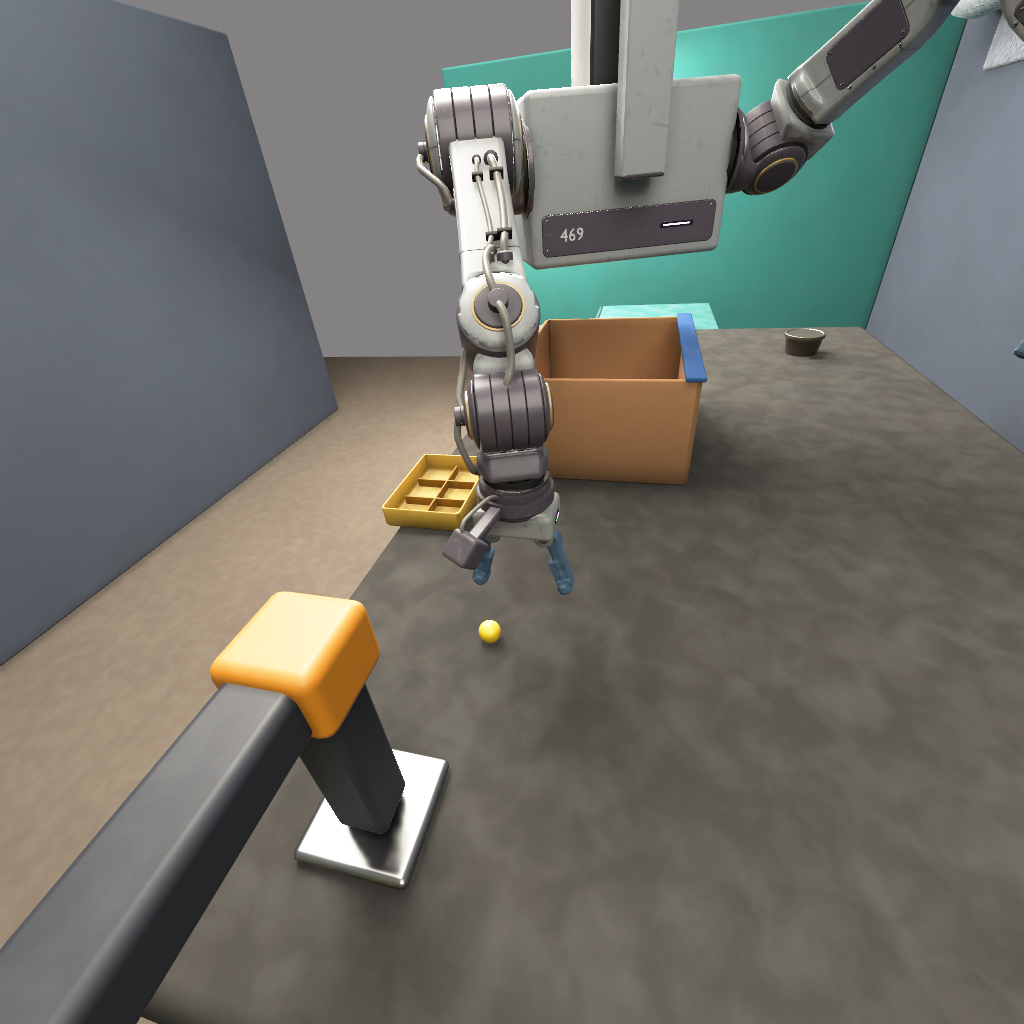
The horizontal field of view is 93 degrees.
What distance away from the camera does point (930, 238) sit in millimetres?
1717

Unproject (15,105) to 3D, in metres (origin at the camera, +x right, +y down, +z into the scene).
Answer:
(-1.566, -1.283, 1.515)

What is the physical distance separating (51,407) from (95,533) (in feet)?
1.56

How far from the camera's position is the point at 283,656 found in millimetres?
268

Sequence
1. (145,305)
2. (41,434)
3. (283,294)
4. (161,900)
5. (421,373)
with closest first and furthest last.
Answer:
1. (161,900)
2. (41,434)
3. (145,305)
4. (283,294)
5. (421,373)

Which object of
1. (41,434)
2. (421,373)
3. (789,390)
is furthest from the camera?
(421,373)

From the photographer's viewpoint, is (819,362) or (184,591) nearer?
(819,362)

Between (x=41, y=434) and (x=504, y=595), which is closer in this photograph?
(x=504, y=595)

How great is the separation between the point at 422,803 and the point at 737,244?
2490 millimetres

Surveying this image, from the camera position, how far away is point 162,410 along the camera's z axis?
2057 millimetres

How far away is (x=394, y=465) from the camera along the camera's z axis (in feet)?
8.32

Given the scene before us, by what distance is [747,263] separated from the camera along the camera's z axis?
2.16 metres

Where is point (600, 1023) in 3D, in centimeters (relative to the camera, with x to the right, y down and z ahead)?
(5.5, 31.9, 30.0)

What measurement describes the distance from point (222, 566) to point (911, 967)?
2165 mm

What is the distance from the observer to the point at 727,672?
0.50 m

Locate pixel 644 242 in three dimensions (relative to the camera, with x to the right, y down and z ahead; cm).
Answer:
(20.1, -40.8, 72.7)

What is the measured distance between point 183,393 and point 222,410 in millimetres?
216

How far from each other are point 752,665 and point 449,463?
23.02 inches

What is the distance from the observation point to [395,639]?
57.0cm

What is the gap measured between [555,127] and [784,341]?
1.03m

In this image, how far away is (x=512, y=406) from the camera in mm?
358

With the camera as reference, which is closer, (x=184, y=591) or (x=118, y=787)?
(x=118, y=787)

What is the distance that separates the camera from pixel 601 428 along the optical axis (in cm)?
76.6
